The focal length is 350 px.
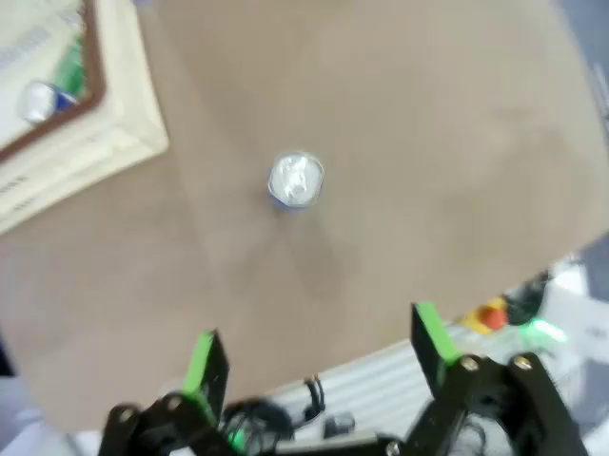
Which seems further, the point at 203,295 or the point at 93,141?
the point at 203,295

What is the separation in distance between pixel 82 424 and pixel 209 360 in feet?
1.66

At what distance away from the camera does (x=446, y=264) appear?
474mm

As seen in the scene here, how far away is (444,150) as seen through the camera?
18.41 inches

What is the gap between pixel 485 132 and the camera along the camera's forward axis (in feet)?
1.56

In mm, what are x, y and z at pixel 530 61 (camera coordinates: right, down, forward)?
(417, -319, 484)

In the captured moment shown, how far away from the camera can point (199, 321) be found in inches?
17.23

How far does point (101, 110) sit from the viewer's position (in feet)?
0.76

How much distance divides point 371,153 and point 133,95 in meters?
0.31

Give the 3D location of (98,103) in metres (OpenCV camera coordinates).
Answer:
(-0.163, -0.103, 0.225)

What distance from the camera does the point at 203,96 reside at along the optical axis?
42.7 cm

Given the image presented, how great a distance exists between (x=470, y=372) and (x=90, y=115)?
29.8 cm

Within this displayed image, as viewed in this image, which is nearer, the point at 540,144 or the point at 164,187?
the point at 164,187

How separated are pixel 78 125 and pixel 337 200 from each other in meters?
0.32

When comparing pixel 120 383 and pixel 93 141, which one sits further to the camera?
pixel 120 383

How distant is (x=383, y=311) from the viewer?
0.47 meters

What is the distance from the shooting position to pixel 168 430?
96 mm
